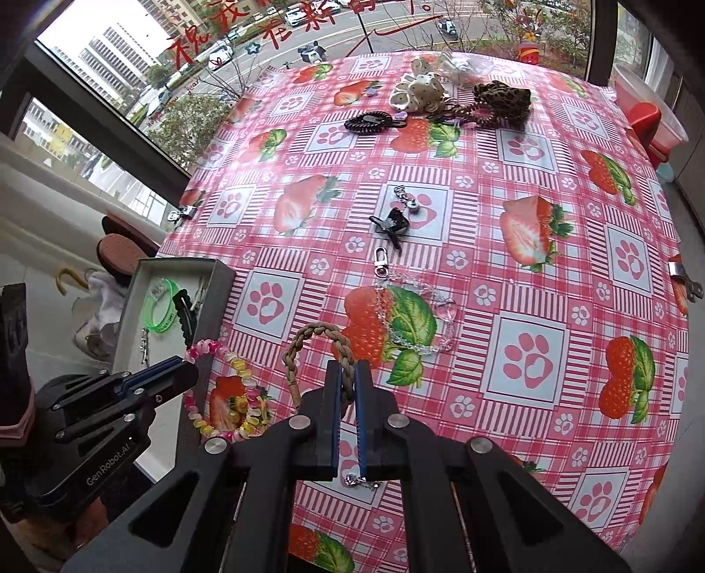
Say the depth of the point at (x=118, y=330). 31.9 centimetres
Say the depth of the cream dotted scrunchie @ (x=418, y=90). 27.4 centimetres
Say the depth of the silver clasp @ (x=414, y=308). 22.8 centimetres
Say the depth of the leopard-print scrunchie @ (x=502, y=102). 21.8 centimetres
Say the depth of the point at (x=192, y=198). 40.5 centimetres
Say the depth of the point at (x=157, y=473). 23.9 centimetres
